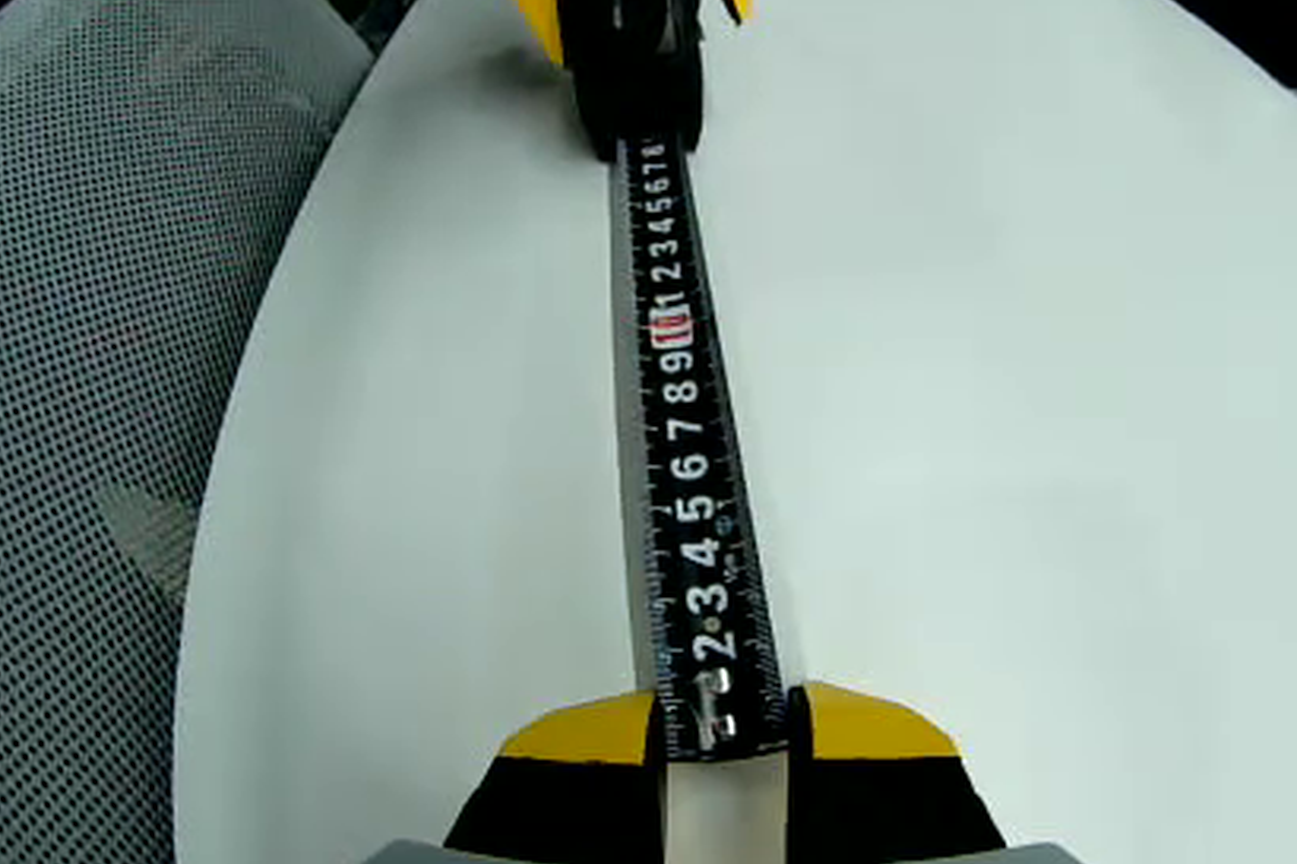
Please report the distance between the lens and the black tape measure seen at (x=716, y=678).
Somewhere near 117 mm.
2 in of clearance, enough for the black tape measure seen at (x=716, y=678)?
Yes.
